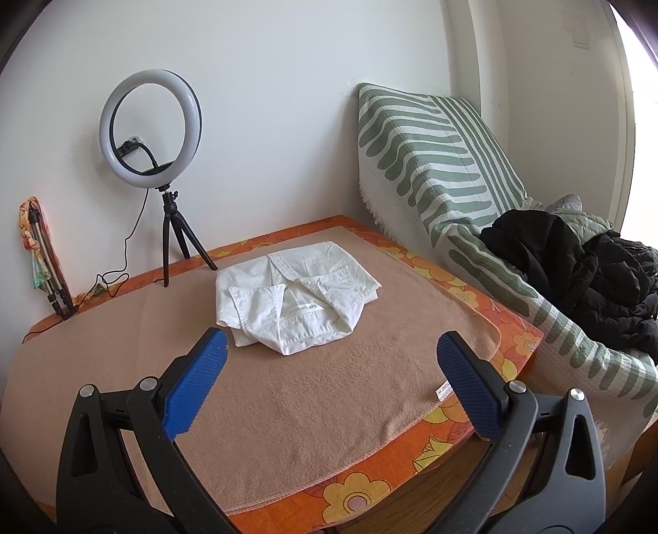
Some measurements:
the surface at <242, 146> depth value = 56.0 centimetres
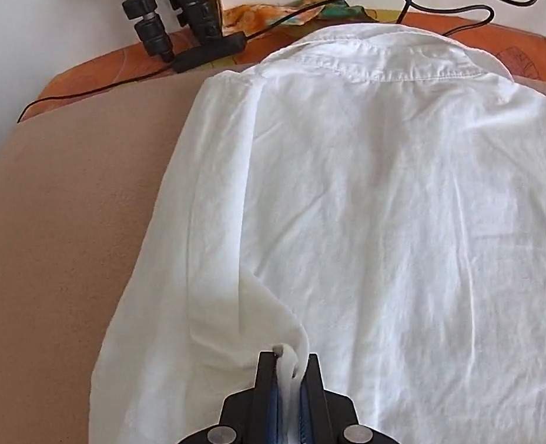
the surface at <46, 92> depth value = 40.2 centimetres
